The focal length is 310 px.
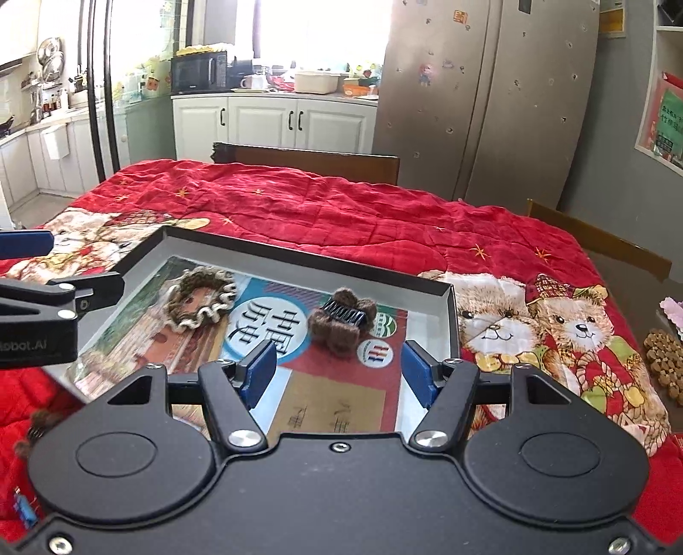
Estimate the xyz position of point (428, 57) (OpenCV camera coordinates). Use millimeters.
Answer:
(353, -831, 1020)

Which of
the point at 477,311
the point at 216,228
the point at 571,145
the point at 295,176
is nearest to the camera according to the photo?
the point at 477,311

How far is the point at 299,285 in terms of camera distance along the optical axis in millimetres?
312

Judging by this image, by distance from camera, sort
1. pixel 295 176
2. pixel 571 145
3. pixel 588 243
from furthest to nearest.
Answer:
pixel 571 145 > pixel 588 243 > pixel 295 176

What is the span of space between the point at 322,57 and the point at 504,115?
1295 mm

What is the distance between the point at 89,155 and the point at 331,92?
1.929m

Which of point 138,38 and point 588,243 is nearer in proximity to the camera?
point 588,243

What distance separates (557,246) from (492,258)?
16.5 centimetres

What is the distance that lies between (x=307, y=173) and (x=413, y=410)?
450 mm

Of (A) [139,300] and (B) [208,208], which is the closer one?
(A) [139,300]

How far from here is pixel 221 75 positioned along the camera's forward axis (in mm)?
1552

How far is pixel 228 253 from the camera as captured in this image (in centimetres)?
32.0

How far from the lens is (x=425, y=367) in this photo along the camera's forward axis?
101 mm

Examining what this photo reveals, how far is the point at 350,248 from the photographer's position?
1.251 ft

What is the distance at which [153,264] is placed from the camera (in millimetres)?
308

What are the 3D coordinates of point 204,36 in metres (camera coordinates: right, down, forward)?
(-0.987, -1.704, 1.718)

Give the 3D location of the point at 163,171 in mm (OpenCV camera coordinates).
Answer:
(-350, -193, 544)

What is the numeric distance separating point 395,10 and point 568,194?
1120 millimetres

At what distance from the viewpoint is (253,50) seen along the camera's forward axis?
179.8 centimetres

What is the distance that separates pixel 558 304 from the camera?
12.74 inches

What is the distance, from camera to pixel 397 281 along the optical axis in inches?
11.66

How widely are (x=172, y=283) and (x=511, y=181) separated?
1.358 m

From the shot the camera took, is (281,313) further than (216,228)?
No
